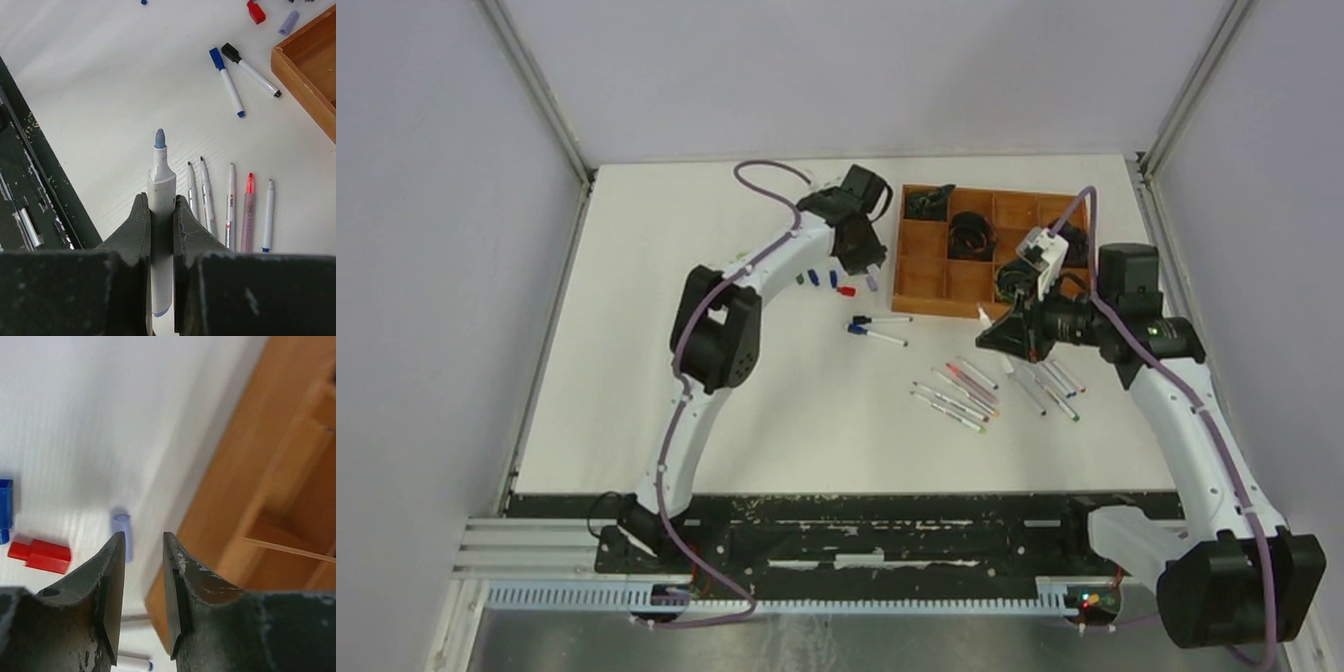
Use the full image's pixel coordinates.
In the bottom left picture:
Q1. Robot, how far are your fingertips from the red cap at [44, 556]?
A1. 5.6 cm

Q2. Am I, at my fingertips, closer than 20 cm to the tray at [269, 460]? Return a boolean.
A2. true

